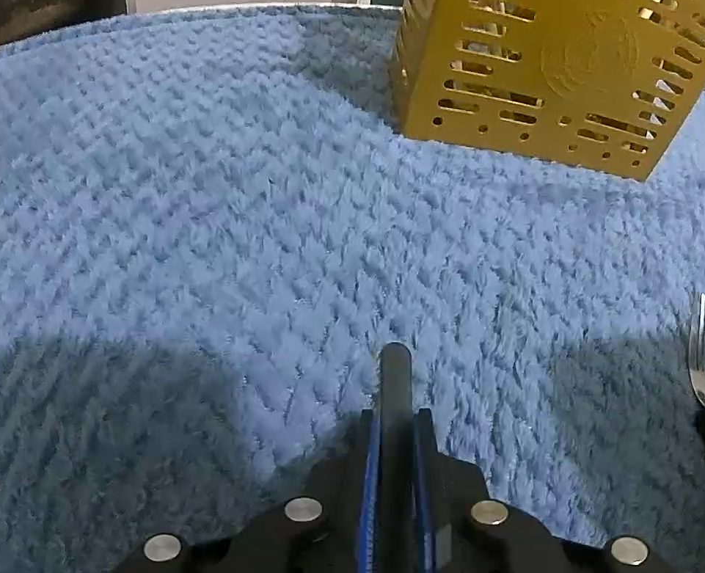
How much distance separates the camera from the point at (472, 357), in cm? 14.0 cm
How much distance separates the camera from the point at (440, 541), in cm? 6.6 cm
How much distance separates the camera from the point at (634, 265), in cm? 17.5 cm
